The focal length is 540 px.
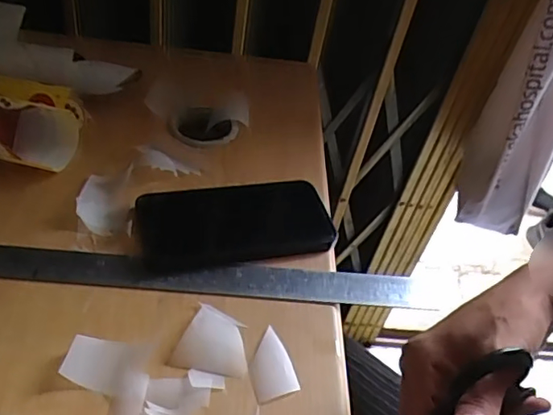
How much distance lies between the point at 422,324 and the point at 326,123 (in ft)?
2.733

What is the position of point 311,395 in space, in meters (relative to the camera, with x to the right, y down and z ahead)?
(0.023, 0.121, 0.347)

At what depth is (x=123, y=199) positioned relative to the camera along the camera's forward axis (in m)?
0.443

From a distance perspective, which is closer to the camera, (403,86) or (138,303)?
(138,303)

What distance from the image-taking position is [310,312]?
1.296 feet

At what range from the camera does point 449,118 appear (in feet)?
2.800

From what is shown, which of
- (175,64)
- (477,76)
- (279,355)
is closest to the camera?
(279,355)

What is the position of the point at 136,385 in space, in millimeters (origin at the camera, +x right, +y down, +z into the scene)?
(-88, 111, 329)

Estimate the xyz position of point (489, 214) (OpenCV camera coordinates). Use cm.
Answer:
(28.4, 1.0, 75.1)

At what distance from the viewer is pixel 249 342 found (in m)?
0.366

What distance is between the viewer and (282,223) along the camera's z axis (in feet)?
1.453

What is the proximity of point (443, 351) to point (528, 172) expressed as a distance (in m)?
0.479

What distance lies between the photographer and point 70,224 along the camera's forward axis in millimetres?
413

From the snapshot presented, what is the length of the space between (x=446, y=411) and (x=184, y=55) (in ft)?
1.549

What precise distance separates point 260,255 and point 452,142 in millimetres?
566

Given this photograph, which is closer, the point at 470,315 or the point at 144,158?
the point at 470,315

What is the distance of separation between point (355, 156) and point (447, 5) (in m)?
0.256

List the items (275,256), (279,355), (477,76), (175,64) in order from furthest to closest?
1. (477,76)
2. (175,64)
3. (275,256)
4. (279,355)

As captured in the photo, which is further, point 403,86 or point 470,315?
point 403,86

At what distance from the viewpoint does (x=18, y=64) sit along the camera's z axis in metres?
0.498

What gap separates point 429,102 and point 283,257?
52.6cm

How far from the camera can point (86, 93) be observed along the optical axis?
0.507 m

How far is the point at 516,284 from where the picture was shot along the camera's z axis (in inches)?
13.33
